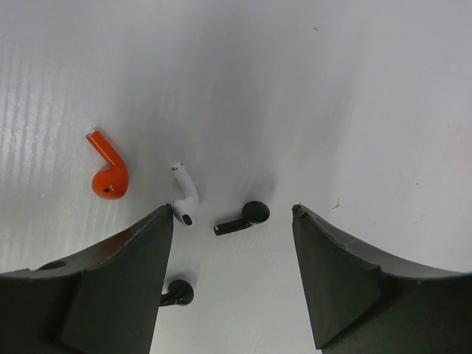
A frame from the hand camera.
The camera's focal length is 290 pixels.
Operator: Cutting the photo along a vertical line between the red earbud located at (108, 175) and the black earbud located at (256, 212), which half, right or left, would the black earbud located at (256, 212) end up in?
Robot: right
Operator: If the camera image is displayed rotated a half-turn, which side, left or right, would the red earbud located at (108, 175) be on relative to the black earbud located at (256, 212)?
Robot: right
